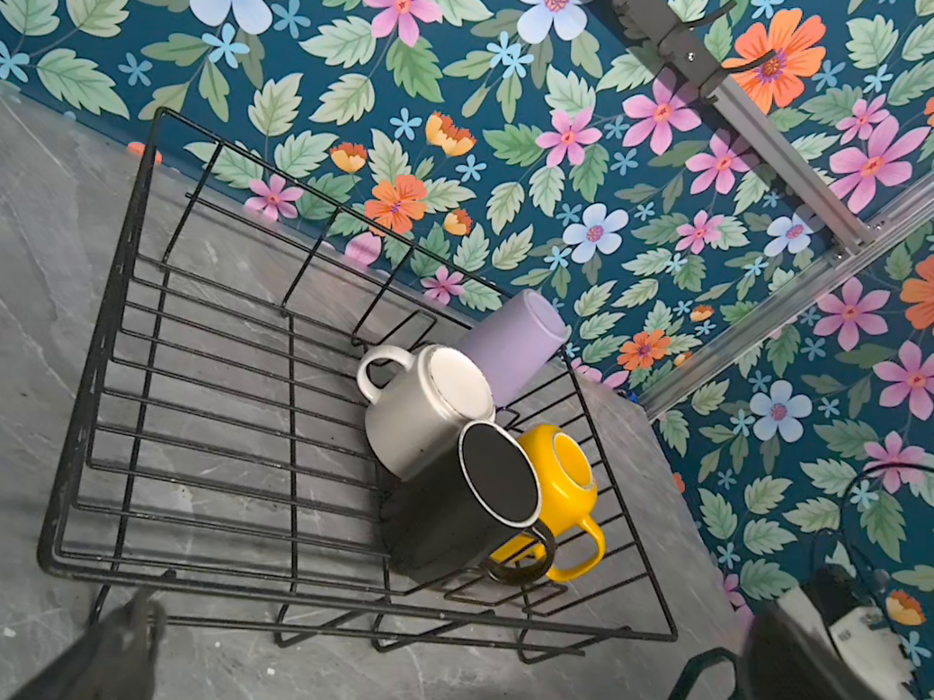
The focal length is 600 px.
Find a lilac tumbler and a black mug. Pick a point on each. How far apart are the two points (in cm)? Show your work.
Lilac tumbler: pixel (518, 339), depth ≈ 56.4 cm
Black mug: pixel (464, 503), depth ≈ 40.7 cm
Gap across the image ≈ 10.8 cm
Depth gap = 56.4 - 40.7 = 15.7 cm
Distance = sqrt(gap across the image^2 + depth gap^2) = sqrt(10.8^2 + 15.7^2) = 19.1 cm
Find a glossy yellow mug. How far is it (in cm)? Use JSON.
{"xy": [560, 462], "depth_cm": 48.5}
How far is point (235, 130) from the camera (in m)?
0.61
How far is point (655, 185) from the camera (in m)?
0.77
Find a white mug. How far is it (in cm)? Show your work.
Pixel: (434, 398)
Edge pixels: (365, 429), (469, 359)
Size in the image = sqrt((469 - 365)^2 + (429 - 359)^2) = 125 px
Physical size ≈ 10.2 cm
Depth = focal length * physical size / size in the image = 600 * 10.2 / 125 = 49.0 cm
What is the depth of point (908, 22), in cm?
66.1
